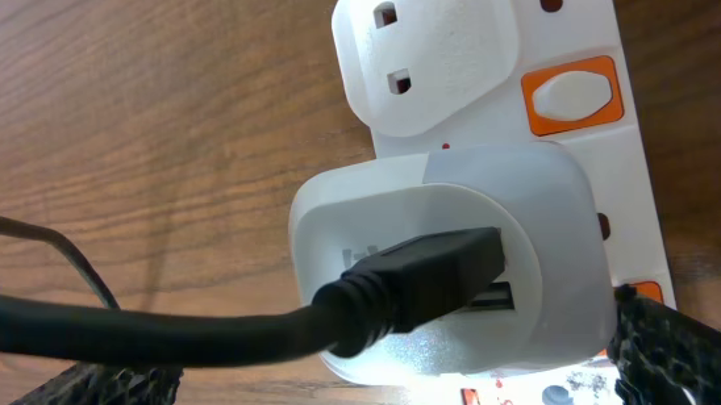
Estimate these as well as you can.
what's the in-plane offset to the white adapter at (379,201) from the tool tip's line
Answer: Move 0.1 cm to the right and 3.4 cm up to align with the white adapter at (379,201).
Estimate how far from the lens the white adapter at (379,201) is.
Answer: About 8.3 cm.
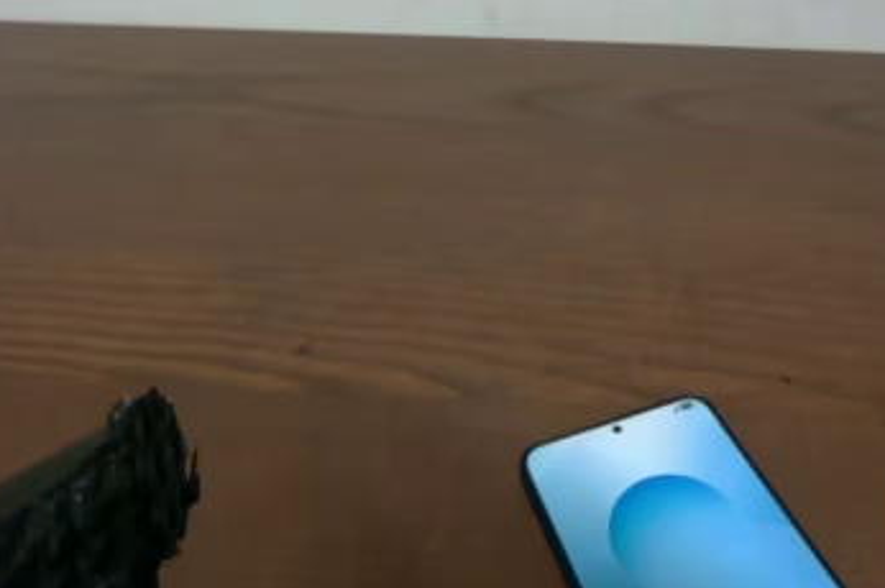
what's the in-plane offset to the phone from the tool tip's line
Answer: Move 4.3 cm to the right and 14.7 cm down to align with the phone.
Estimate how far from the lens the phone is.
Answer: About 25.6 cm.
